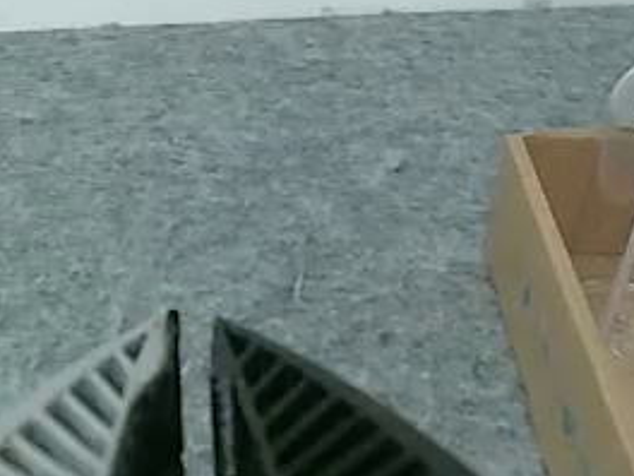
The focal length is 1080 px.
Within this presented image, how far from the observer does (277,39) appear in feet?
1.428

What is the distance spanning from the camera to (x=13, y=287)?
0.335 meters

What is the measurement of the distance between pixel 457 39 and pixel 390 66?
3.5 centimetres

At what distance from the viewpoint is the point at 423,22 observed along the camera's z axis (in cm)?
44.7

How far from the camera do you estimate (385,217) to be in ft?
1.199

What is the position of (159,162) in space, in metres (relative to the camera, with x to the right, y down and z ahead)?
(-0.055, -0.027, 0.378)

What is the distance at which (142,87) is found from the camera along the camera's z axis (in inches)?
16.11

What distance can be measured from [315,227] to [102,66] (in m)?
0.118

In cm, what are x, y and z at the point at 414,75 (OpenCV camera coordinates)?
(3.8, -6.3, 41.9)

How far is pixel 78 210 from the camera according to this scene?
0.359 meters

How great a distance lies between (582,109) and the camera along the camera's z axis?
16.13 inches

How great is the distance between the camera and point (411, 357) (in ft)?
1.079

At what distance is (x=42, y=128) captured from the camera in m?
0.387

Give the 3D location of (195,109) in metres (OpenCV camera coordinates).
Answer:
(-0.045, -0.048, 0.401)
